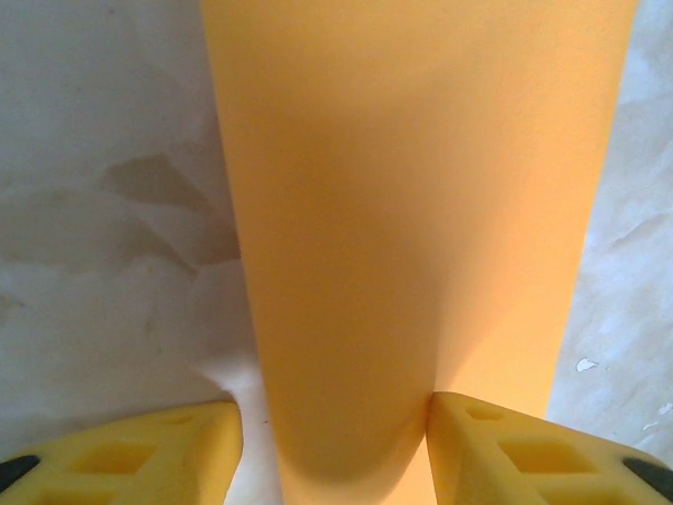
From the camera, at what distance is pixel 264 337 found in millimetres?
84

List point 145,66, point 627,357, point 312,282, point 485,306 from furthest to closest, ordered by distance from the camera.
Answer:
point 627,357, point 485,306, point 312,282, point 145,66

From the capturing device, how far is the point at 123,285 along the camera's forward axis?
6.8 centimetres

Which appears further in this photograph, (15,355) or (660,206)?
(660,206)

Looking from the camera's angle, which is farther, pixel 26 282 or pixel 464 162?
pixel 464 162

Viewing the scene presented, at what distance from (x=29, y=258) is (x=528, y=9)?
0.093 metres

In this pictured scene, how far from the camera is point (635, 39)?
9.4cm

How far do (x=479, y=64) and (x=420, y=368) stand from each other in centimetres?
6.6

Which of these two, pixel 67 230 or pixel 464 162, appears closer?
pixel 67 230

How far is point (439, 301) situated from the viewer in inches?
3.93

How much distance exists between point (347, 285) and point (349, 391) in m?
0.025

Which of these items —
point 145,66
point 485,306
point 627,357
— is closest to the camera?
point 145,66

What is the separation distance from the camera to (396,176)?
3.24 inches

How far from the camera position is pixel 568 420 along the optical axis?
0.156m

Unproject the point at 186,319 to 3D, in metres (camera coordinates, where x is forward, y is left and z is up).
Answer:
(0.076, 0.026, -0.012)

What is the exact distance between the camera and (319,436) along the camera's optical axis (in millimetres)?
98

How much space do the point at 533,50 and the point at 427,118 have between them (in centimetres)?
2.6

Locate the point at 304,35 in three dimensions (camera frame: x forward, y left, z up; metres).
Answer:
(0.065, 0.005, 0.032)

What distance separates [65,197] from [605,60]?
4.16 inches

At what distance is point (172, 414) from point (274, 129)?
54 mm

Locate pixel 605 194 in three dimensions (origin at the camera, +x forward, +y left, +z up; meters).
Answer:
(0.112, -0.068, 0.015)

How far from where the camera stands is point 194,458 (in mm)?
72

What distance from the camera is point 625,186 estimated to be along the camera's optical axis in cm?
11.4
